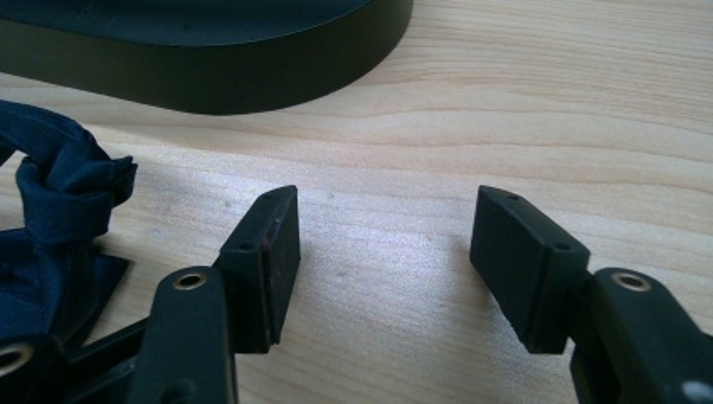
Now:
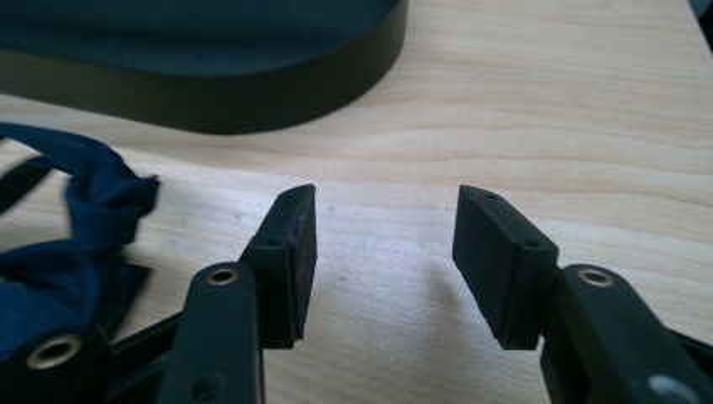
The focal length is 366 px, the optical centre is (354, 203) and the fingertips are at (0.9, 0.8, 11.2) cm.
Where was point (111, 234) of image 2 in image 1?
[76, 225]
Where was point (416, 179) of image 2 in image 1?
[423, 165]
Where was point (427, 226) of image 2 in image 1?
[436, 218]
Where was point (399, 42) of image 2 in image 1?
[406, 16]
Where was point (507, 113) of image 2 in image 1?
[523, 96]
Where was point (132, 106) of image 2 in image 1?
[111, 81]
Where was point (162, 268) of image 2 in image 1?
[143, 260]
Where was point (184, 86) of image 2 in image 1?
[167, 58]
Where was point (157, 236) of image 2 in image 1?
[138, 225]
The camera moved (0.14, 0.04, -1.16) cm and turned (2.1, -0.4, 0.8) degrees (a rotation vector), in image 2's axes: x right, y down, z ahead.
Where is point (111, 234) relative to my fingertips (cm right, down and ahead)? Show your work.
Match in image 1: (76, 225)
Lens distortion: small
With the camera's turn undone = (76, 225) rotated by (-2.1, 0.4, -0.8) degrees = (80, 242)
Parallax in x = 80 - 111 = -31 px
Pixels from centre = 80 - 354 = -274 px
Depth = (focal length * move right - pixels from centre * move ahead) / parallax = (366 * 0.14 - (-274) * (-1.16)) / (-31) = (51.24 - 317.84) / (-31) = -266.6 / (-31) = 8.6 cm
Right of the camera = (x - centre x) * depth / focal length = (111 - 354) * 8.6 / 366 = -5.7 cm
Down from the camera = (y - centre y) * depth / focal length = (234 - 203) * 8.6 / 366 = 0.7 cm
Offset = (right, down, depth) - fingertips = (-5.7, 0.7, 8.6) - (0.9, 0.8, 11.2) = (-6.6, -0.1, -2.6) cm
Between the fingers? no
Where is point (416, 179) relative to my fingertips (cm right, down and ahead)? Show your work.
Match in image 1: (423, 165)
Lens distortion: small
With the camera's turn undone = (423, 165) rotated by (-2.1, 0.4, -0.8) degrees = (425, 177)
Parallax in x = 425 - 416 = 9 px, too small to triangulate
Depth: about 13.6 cm
Right of the camera = (x - centre x) * depth / focal length = (416 - 354) * 13.6 / 366 = 2.3 cm
Down from the camera = (y - centre y) * depth / focal length = (179 - 203) * 13.6 / 366 = -0.9 cm
Offset = (right, down, depth) - fingertips = (2.3, -0.9, 13.6) - (0.9, 0.8, 11.2) = (1.4, -1.7, 2.4) cm
Between the fingers? no
